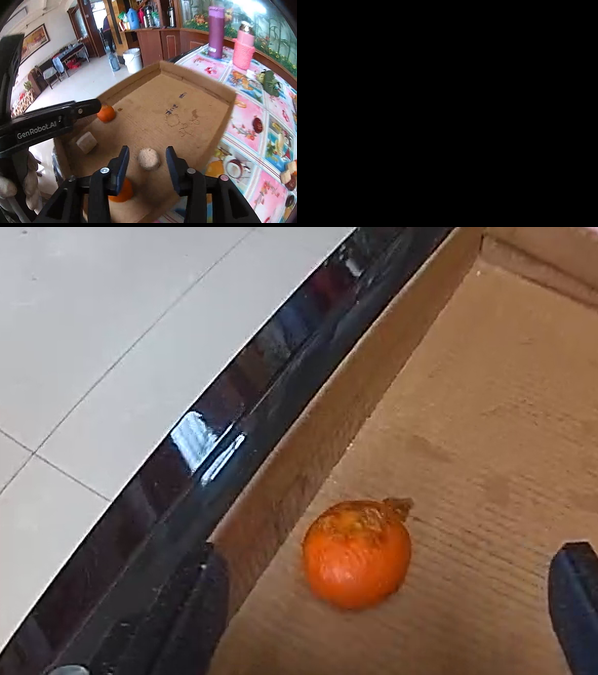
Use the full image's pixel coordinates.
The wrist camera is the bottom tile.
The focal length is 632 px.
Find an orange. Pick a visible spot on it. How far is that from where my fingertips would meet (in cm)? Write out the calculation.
Where the fingertips would meet: at (388, 551), depth: about 13.1 cm
Orange: at (356, 553), depth: about 16.8 cm
Forward = object depth - fingertip depth = 16.8 - 13.1 = 3.7 cm
Right of the fingertips: about -0.9 cm
Down from the fingertips: about 1.1 cm
Total distance = sqrt(forward^2 + right^2 + down^2) = sqrt(3.7^2 + (-0.9)^2 + 1.1^2) = 4.0 cm
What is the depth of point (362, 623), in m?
0.180
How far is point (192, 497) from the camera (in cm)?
20.8
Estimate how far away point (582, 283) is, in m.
0.297
